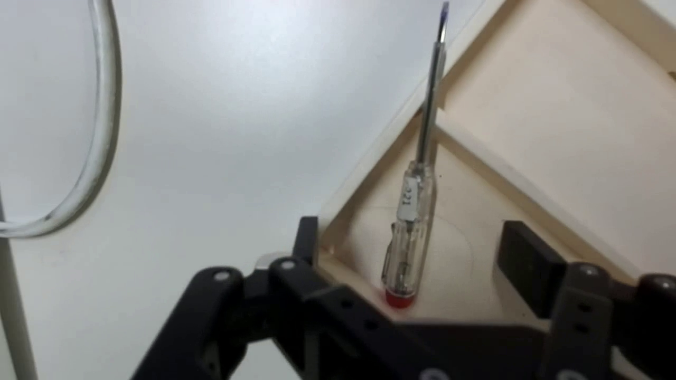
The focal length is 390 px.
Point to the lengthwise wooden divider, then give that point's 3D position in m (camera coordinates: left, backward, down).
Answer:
[528,185], at (-0.094, -0.193, -0.003)

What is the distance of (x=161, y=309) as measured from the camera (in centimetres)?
22.5

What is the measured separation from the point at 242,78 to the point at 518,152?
0.14 meters

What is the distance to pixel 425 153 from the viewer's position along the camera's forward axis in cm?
18.6

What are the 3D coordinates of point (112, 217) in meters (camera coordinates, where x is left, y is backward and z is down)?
(0.127, -0.216, 0.014)

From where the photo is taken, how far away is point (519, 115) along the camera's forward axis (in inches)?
7.41

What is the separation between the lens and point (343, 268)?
207mm

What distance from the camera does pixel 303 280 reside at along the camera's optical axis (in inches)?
4.35

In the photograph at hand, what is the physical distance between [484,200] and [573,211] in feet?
0.14

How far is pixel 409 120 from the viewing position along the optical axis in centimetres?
19.2

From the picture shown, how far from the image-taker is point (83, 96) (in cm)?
20.5

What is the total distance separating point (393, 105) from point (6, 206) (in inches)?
8.83

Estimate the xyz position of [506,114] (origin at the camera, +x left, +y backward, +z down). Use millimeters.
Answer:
(-81, -188, -38)

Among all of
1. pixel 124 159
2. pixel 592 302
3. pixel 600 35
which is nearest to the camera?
pixel 592 302

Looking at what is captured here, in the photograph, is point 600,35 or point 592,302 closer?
point 592,302

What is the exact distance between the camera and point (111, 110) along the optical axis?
0.20m

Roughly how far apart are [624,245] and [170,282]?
9.54 inches

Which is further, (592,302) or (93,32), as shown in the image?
(93,32)
